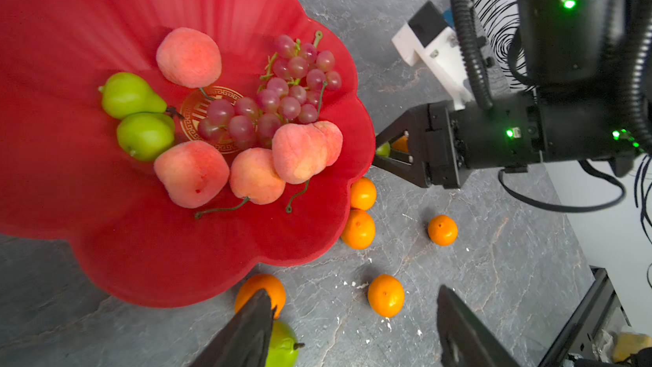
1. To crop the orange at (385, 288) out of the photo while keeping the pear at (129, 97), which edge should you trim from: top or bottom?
bottom
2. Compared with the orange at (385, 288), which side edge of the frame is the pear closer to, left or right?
left
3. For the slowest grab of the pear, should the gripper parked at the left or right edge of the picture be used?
right
